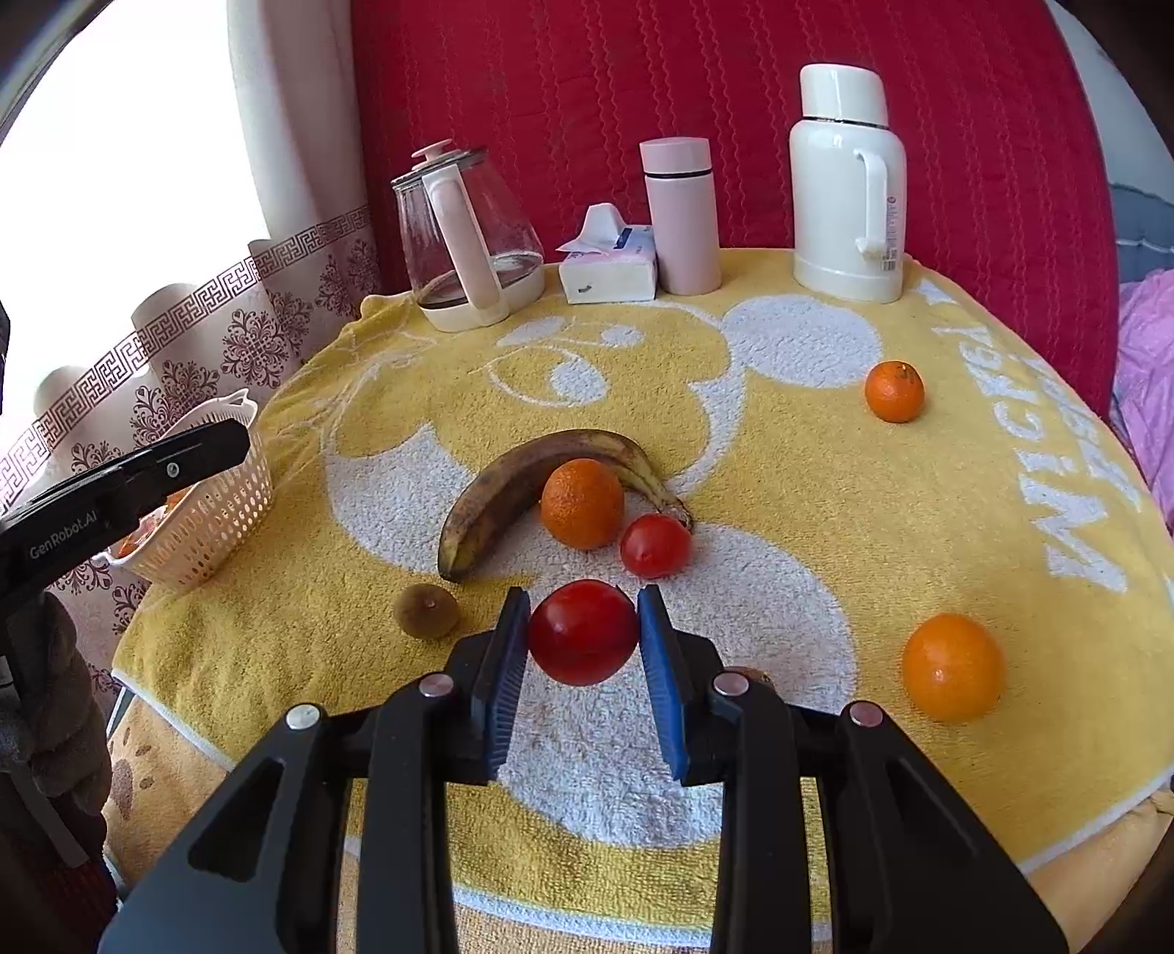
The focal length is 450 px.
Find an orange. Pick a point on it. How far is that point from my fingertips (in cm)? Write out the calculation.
Where the fingertips would meet: pixel (587, 608), depth ≈ 12.9 cm
Orange: pixel (580, 505), depth ≈ 19.2 cm
Forward = object depth - fingertip depth = 19.2 - 12.9 = 6.3 cm
Right of the fingertips ≈ -0.2 cm
Down from the fingertips ≈ -2.7 cm
Total distance = √(forward² + right² + down²) = √(6.3² + (-0.2)² + (-2.7)²) = 6.9 cm
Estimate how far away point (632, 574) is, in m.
0.190
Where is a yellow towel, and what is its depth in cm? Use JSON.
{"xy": [841, 528], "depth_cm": 18.8}
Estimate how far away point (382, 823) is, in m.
0.045
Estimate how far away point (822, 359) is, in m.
0.287
